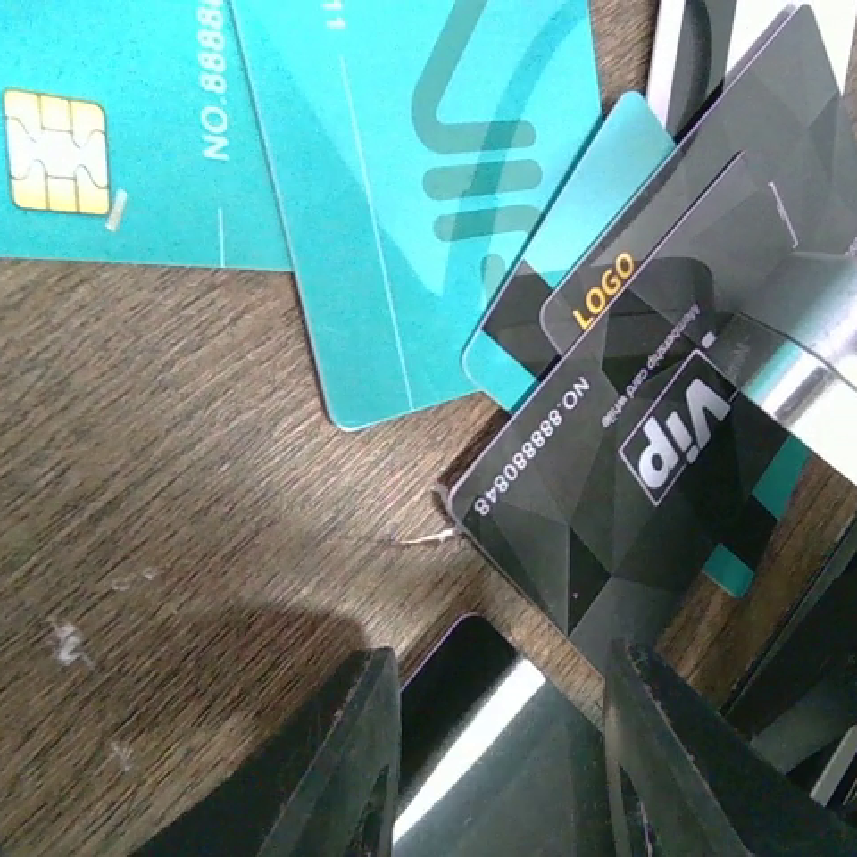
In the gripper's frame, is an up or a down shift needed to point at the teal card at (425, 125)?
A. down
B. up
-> B.
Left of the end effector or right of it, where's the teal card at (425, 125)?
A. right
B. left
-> B.
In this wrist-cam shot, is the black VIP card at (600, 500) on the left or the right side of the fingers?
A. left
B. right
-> B.
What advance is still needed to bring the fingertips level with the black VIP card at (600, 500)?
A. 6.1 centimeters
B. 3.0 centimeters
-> B.
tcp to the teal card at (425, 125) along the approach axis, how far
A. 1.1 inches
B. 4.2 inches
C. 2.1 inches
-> A.
